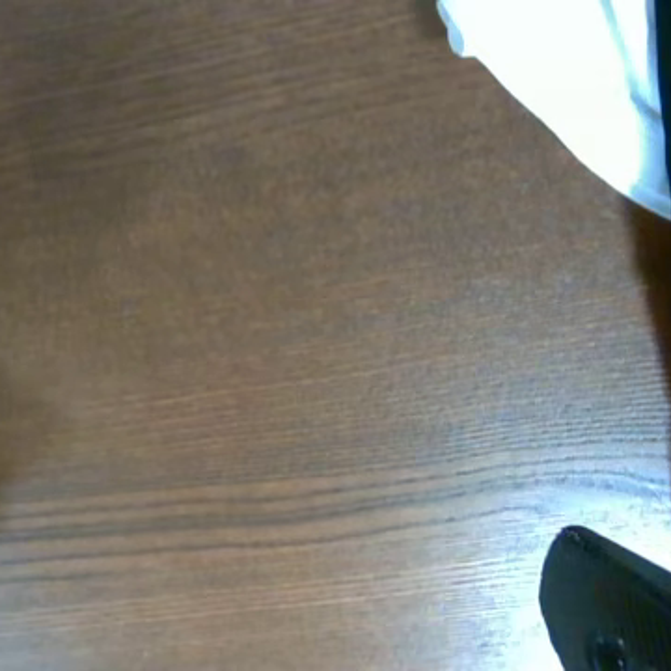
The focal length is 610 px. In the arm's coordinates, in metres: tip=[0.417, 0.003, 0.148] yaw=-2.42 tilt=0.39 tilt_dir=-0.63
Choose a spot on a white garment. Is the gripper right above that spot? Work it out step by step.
White garment: pixel (567, 49)
Spot straight below the gripper: (297, 397)
Offset right in the picture: about 0.102 m
Offset up in the picture: about 0.135 m
Picture right, in the arm's axes = (cos(yaw), sin(yaw)) = (cos(-2.42), sin(-2.42)) = (-0.751, -0.661)
Picture up, in the arm's axes = (-sin(yaw), cos(yaw)) = (0.661, -0.751)
Move = offset right * picture right + offset up * picture up = 0.102 * (-0.751, -0.661) + 0.135 * (0.661, -0.751) = (0.013, -0.169) m
New position = tip + move = (0.417, 0.003) + (0.013, -0.169) = (0.430, -0.166) m
Distance to move = sqrt(0.013^2 + (-0.169)^2) = 0.169 m
Lined up (within 0.02 m)? 0.169 >= 0.02, so no
